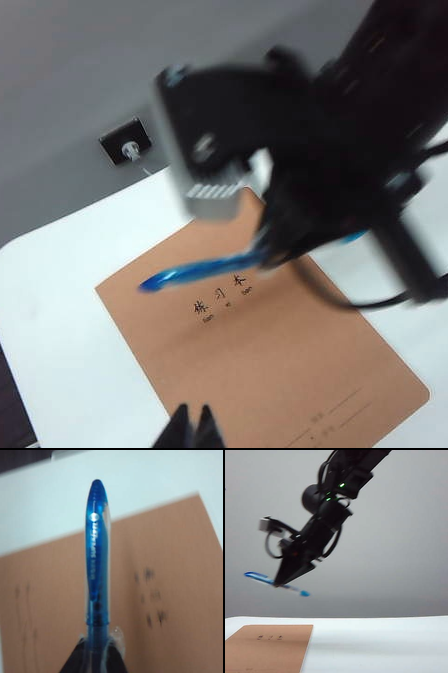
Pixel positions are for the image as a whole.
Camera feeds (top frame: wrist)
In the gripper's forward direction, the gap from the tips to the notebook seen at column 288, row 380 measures 21 cm.
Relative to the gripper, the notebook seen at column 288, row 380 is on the right.
